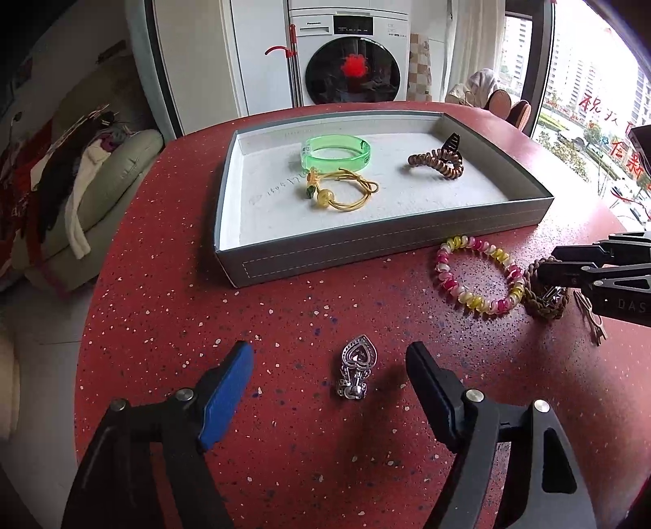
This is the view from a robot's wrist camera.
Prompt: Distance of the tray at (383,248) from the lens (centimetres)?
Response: 15.8 cm

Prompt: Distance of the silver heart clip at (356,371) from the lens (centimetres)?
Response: 11.9 cm

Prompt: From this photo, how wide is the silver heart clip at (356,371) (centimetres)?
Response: 1.6 cm

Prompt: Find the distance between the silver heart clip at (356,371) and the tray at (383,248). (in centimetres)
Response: 8.0 cm

